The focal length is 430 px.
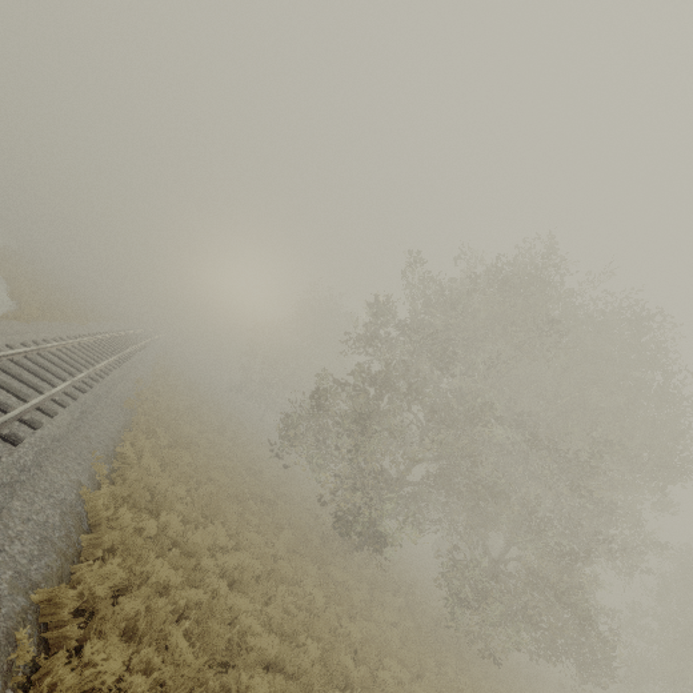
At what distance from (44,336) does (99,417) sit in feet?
21.7

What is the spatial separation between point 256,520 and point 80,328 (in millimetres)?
18213

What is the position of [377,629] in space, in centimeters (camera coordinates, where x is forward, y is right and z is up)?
(1221, 94, -849)

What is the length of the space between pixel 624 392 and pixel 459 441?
8120 mm

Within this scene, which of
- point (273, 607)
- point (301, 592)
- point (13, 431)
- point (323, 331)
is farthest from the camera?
point (323, 331)

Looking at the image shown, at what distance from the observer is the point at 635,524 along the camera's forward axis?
20.3 m

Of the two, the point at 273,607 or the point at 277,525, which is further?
the point at 277,525

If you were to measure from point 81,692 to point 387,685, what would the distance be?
742cm

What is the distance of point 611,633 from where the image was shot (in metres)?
17.4

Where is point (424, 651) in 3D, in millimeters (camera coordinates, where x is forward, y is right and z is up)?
(12866, 2458, -9631)

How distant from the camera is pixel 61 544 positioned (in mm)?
6345

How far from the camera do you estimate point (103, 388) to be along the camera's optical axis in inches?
613

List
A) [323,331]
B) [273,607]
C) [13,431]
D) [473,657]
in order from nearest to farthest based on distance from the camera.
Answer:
[13,431] → [273,607] → [473,657] → [323,331]

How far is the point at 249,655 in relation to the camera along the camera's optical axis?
6.98 m

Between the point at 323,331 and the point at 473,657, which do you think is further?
the point at 323,331

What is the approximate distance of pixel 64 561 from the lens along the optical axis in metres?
6.14

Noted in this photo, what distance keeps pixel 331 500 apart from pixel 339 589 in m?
4.49

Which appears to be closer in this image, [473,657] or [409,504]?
[473,657]

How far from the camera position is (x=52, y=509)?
6.85 metres

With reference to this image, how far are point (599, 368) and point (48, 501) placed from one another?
20.7m

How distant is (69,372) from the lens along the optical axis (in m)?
14.2

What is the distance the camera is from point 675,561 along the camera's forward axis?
81.8 feet

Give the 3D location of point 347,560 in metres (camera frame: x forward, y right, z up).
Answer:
(17.59, 0.03, -9.16)
